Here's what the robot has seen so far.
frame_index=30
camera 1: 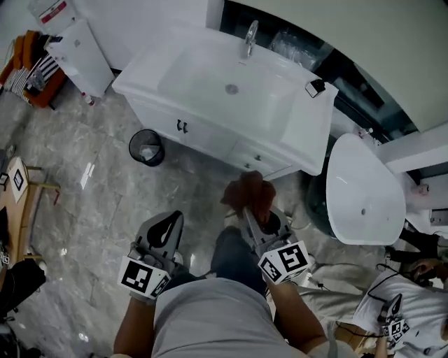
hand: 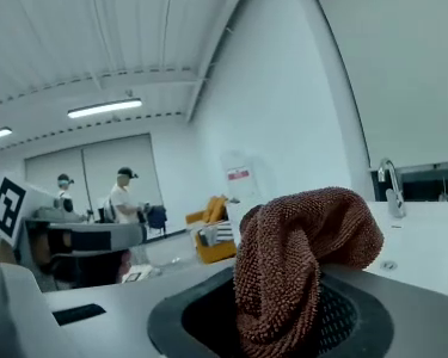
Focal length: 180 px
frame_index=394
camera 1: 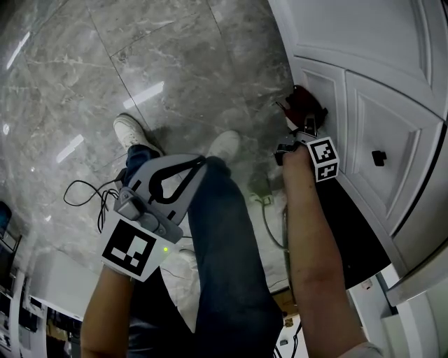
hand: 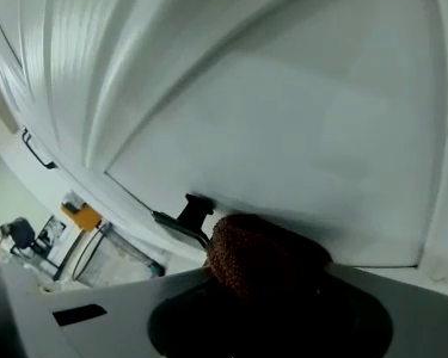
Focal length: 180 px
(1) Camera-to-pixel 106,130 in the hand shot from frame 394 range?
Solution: From where the picture was taken, pixel 106,130 in the hand shot from frame 394 is about 9 cm away.
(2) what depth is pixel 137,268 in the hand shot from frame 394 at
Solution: Along the camera's viewing axis, pixel 137,268 in the hand shot from frame 394 is 63 cm out.
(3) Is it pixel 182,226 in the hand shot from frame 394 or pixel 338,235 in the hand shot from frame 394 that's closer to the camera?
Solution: Between pixel 182,226 in the hand shot from frame 394 and pixel 338,235 in the hand shot from frame 394, the one more in the foreground is pixel 338,235 in the hand shot from frame 394.
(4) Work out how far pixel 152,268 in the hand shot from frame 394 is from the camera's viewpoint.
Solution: The depth at pixel 152,268 in the hand shot from frame 394 is 66 cm.
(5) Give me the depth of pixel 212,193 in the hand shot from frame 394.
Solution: Pixel 212,193 in the hand shot from frame 394 lies at roughly 9 cm from the camera.
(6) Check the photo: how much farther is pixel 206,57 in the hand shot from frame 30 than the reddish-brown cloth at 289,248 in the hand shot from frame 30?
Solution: Measured from the camera, pixel 206,57 in the hand shot from frame 30 sits behind the reddish-brown cloth at 289,248 in the hand shot from frame 30 by 223 cm.
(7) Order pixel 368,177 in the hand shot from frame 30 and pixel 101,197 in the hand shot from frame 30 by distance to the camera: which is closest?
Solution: Out of pixel 368,177 in the hand shot from frame 30 and pixel 101,197 in the hand shot from frame 30, closest to the camera is pixel 368,177 in the hand shot from frame 30.
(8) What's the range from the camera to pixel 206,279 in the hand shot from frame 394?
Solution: Pixel 206,279 in the hand shot from frame 394 lies at roughly 8 cm from the camera.
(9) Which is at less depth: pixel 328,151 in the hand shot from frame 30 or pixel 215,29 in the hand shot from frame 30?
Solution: Measured from the camera, the closer of pixel 328,151 in the hand shot from frame 30 and pixel 215,29 in the hand shot from frame 30 is pixel 328,151 in the hand shot from frame 30.
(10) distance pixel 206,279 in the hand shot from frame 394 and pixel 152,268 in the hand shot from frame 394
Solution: Pixel 152,268 in the hand shot from frame 394 lies at a distance from pixel 206,279 in the hand shot from frame 394 of about 69 cm.
